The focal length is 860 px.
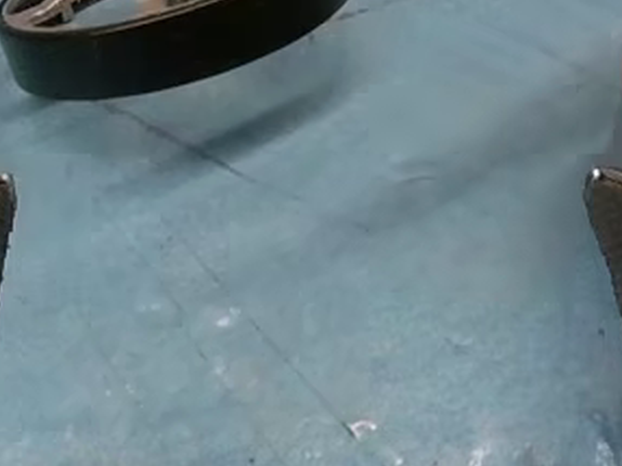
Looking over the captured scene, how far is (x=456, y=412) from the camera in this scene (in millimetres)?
144

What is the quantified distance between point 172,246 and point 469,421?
0.209 ft

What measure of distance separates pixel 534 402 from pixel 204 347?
55 mm

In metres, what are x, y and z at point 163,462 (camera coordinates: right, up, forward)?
(-0.023, -0.036, 0.137)

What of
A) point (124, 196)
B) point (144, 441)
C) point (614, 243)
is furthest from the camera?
point (124, 196)

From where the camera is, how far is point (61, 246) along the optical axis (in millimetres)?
168

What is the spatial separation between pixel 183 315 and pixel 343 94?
7.1 cm

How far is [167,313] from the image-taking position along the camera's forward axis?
0.157 m

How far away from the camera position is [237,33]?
16.3cm

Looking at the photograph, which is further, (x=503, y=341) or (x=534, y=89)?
(x=534, y=89)

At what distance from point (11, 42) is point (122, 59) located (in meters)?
0.030

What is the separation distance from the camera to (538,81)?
200mm

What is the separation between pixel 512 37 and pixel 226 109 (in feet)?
0.243

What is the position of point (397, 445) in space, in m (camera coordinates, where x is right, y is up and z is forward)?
(0.013, -0.033, 0.140)

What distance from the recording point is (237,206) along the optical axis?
17.5 centimetres

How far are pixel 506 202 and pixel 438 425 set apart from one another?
5.3 cm

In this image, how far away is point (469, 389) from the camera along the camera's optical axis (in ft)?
0.481

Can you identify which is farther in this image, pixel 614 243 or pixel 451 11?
pixel 451 11

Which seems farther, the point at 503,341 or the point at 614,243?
the point at 503,341

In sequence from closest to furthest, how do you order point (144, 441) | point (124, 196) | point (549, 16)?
point (144, 441)
point (124, 196)
point (549, 16)

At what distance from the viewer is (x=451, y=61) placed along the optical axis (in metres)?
0.206

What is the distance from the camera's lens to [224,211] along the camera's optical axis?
0.571ft

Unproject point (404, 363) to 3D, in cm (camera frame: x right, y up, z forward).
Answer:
(1.5, -2.2, 15.0)
